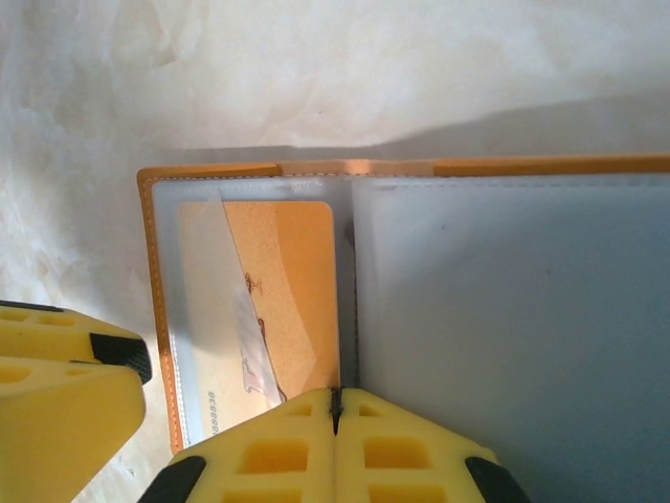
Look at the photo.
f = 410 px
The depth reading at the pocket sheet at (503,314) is 72 millimetres.
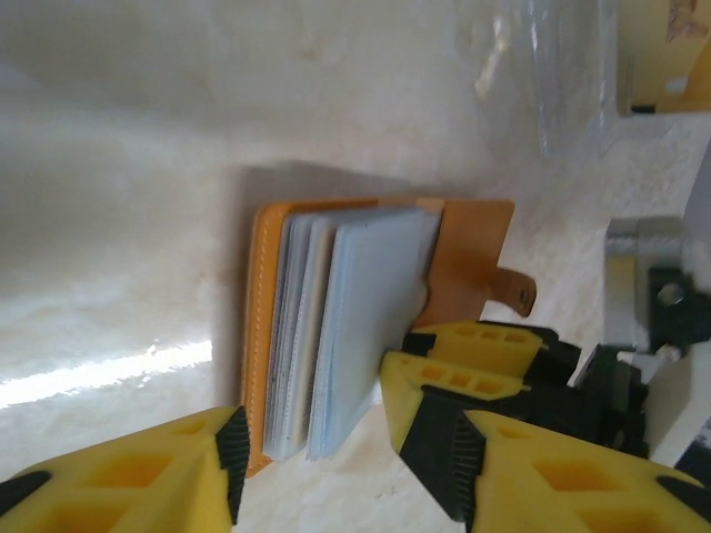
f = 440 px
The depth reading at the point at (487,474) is 75 millimetres.
